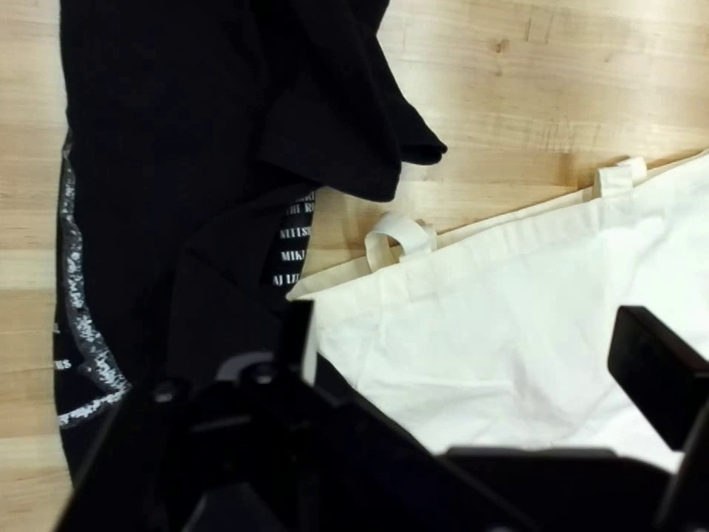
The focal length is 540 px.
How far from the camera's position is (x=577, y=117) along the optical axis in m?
0.42

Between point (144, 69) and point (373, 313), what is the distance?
0.692ft

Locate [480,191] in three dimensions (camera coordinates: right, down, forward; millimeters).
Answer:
(98, -58, 421)

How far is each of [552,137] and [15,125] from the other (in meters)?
0.37

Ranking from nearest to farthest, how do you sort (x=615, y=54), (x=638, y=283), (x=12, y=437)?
(x=12, y=437) < (x=615, y=54) < (x=638, y=283)

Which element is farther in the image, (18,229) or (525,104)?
(525,104)

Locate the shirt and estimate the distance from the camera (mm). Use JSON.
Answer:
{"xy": [168, 133], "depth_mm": 313}

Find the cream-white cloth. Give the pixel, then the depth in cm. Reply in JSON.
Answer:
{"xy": [522, 295], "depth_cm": 43.3}

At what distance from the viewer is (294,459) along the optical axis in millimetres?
96

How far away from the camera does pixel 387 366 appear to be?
401 millimetres

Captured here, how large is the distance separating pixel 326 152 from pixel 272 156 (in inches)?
1.25

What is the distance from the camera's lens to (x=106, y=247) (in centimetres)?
32.9

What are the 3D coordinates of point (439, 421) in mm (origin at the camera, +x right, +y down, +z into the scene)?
(68, 126, 436)

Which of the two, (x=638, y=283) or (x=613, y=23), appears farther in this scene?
(x=638, y=283)

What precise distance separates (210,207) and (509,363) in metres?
0.27

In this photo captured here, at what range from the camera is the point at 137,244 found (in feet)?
1.08

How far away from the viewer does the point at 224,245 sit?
317 mm

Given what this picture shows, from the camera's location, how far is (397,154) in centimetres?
32.5

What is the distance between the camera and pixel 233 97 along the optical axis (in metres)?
0.32
